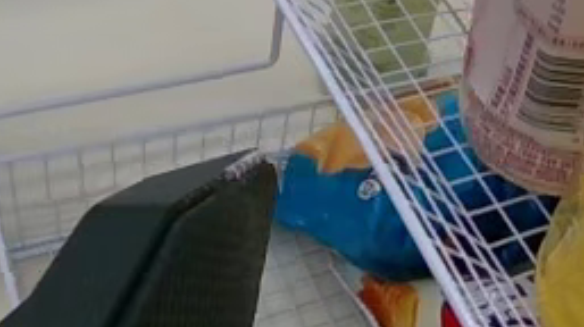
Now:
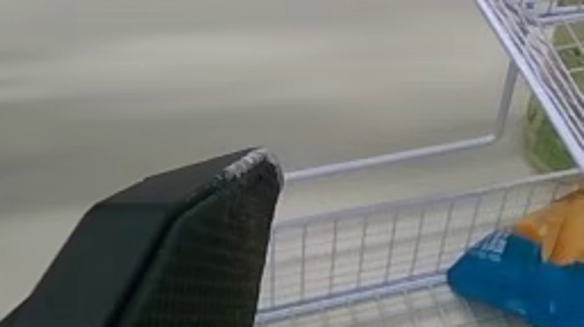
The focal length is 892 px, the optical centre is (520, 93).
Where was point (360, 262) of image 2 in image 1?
hidden
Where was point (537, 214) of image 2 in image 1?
[319, 133]
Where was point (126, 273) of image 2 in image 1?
on the gripper
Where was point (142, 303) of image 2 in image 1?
on the gripper
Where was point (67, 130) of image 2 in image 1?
out of view
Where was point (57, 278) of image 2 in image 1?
on the gripper
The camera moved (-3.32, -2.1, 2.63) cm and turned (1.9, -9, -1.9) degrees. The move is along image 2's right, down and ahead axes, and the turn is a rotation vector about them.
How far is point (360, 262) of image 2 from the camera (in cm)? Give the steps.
Same point in image 1: hidden, so can't triangulate
Estimated depth ≈ 38.0 cm
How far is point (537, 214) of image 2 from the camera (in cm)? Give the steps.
Same point in image 1: (319, 133)
Lens distortion: small
With the camera's turn undone = (319, 133) rotated by (-1.9, 9, 1.9) degrees = (460, 157)
Shift in x = 460 - 537 = -77 px
Pixels from centre = 460 - 520 = -60 px
Depth = (focal length · move right - pixels from centre · move ahead) / shift = (892 · (-3.32) - (-60) · 2.63) / (-77) = (-2961.44 - (-157.8)) / (-77) = -2803.64 / (-77) = 36.4 cm
